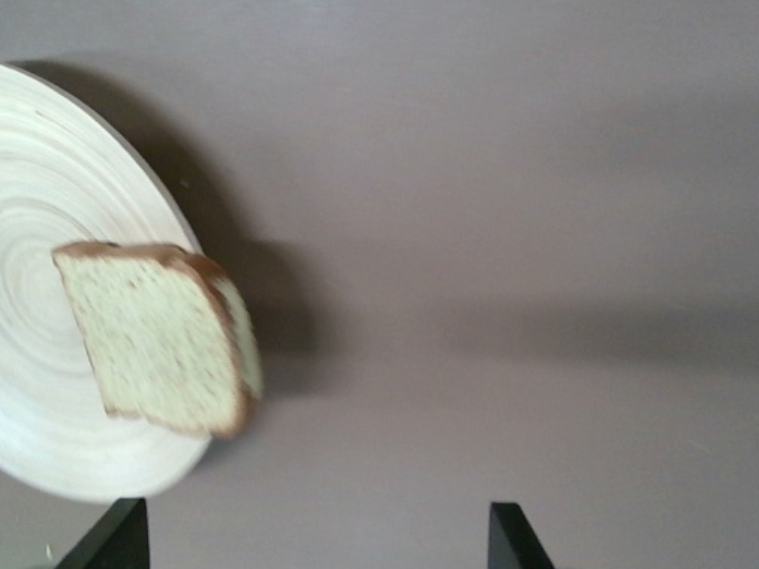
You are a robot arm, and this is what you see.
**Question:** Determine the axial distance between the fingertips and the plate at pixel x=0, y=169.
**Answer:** Approx. 20.8 cm

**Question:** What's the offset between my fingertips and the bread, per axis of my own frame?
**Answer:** 9.7 cm left, 3.7 cm up, 15.5 cm forward

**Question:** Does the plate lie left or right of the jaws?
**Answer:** Left

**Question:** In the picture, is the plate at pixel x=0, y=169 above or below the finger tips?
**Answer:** Above

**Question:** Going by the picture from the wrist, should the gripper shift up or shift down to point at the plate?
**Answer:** Up

